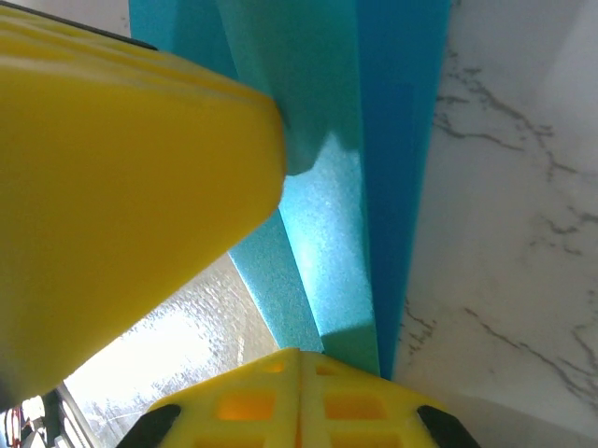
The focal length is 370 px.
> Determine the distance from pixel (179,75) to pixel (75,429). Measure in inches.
13.2
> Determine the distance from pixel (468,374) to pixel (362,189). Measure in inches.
1.5
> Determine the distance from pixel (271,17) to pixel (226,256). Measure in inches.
2.6
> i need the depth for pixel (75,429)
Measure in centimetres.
28.3
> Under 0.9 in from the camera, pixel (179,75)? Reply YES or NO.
NO.
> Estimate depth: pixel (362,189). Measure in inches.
2.6
